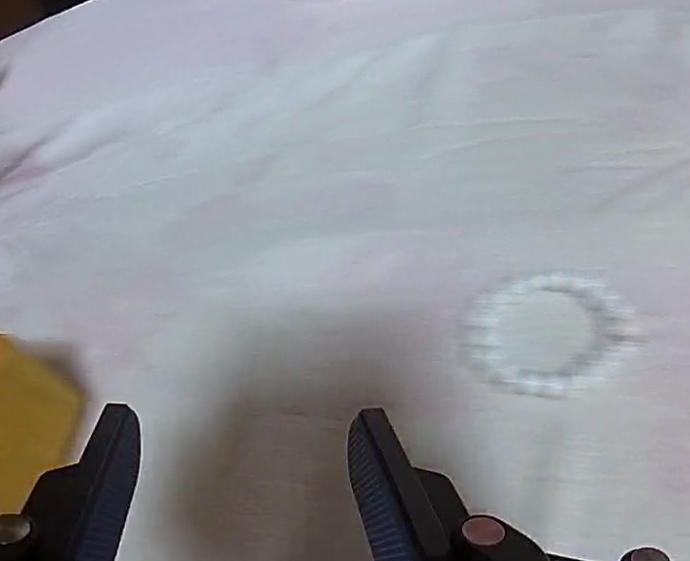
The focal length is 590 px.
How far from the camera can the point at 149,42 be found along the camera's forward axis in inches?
20.37

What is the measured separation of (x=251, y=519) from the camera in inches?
8.70

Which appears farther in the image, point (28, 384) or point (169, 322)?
point (169, 322)

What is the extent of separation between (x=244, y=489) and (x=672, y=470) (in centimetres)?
17.2

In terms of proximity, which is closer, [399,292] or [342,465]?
[342,465]

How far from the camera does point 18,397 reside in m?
0.231

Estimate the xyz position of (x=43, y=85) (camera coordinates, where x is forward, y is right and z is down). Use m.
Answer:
(0.529, -0.311, -0.207)

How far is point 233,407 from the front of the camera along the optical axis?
0.854 ft

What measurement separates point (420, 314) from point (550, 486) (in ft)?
0.324

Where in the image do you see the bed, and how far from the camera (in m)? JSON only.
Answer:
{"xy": [419, 130], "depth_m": 0.356}

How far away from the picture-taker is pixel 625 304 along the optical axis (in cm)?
23.2

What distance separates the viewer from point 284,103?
43.7 centimetres

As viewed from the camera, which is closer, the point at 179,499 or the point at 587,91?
the point at 179,499

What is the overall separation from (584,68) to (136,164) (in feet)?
1.165

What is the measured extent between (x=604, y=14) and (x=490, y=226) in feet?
0.830

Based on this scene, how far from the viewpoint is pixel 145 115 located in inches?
19.79

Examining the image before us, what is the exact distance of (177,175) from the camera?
1.363 feet

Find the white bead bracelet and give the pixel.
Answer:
(548, 334)

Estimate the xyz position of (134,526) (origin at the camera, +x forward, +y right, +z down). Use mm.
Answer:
(231, -89, 111)
